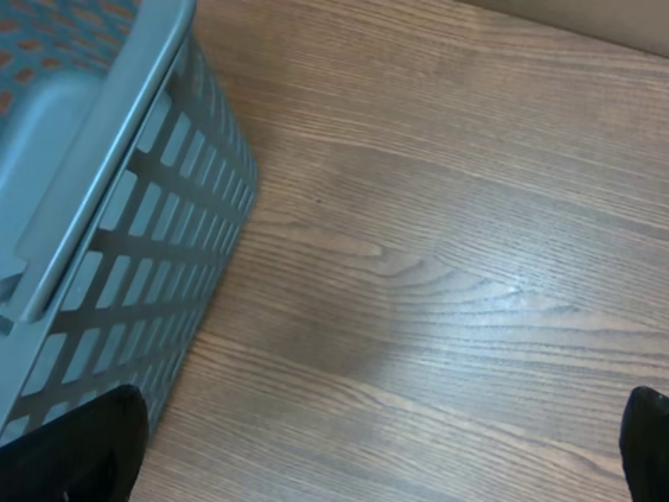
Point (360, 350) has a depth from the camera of 41cm.
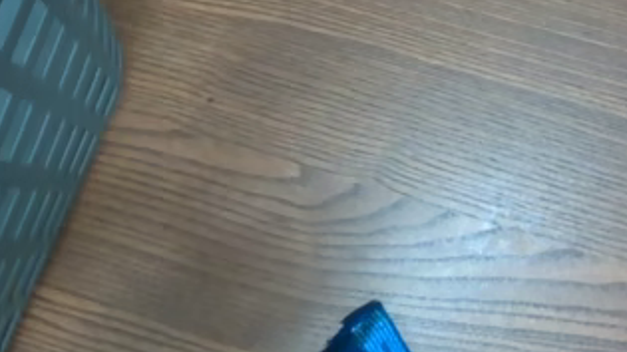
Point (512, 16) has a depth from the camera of 43cm.
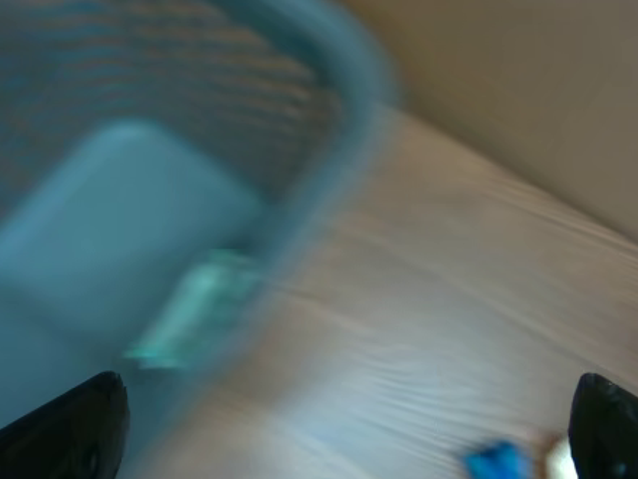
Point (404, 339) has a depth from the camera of 49cm.
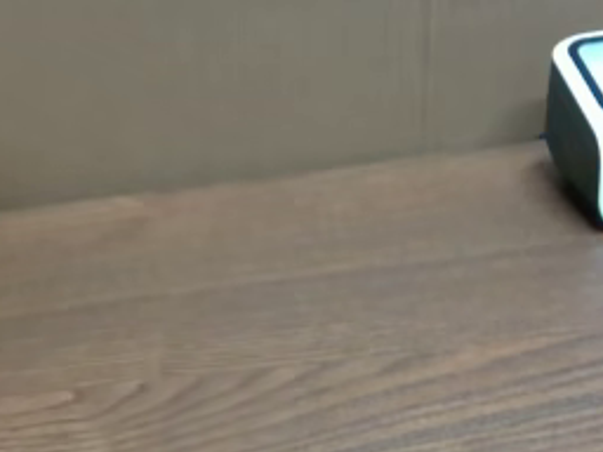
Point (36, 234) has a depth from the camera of 58cm.
